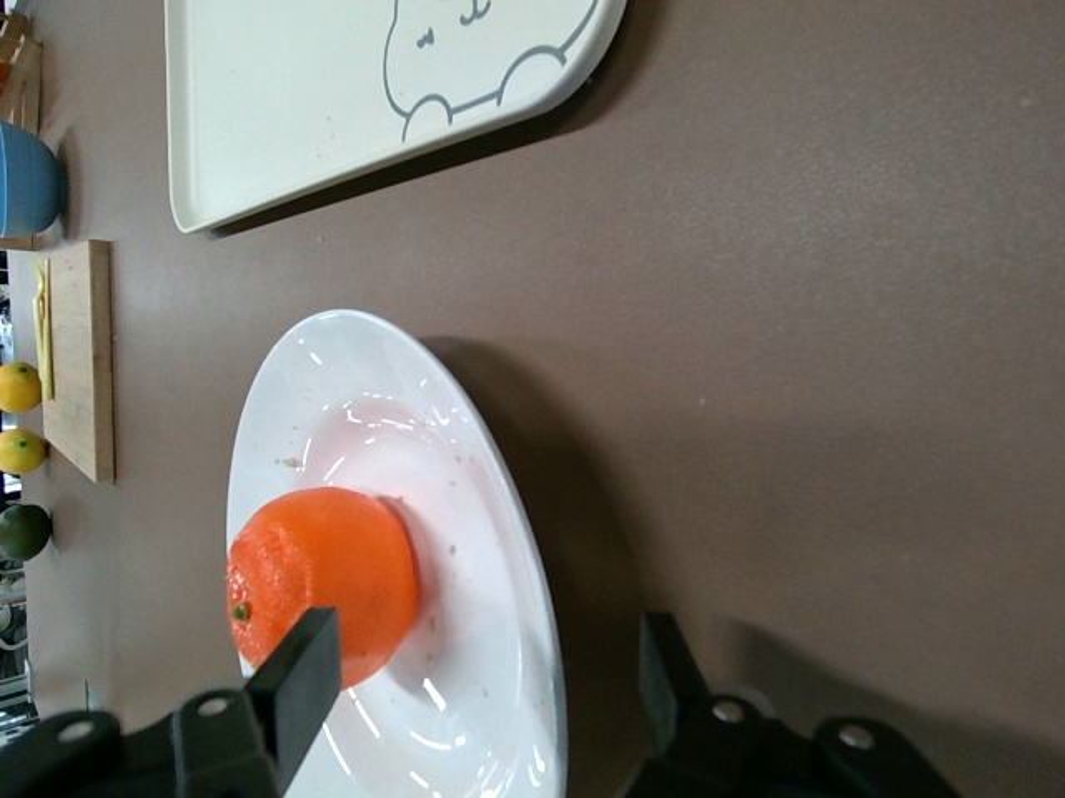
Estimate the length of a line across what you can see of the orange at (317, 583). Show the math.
True size: about 7.1 cm
Opposite edges: (228, 564), (420, 605)
Size in the image = sqrt((420 - 228)^2 + (605 - 564)^2) = 196 px
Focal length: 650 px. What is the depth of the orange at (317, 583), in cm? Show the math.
Depth = focal length * true size / size in the image = 650 * 7.1 / 196 = 23.5 cm
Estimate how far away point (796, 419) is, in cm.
14.7
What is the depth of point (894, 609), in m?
0.13
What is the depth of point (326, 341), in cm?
24.0
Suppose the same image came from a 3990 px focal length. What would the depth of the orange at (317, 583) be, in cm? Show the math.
Depth = focal length * true size / size in the image = 3990 * 7.1 / 196 = 144.5 cm
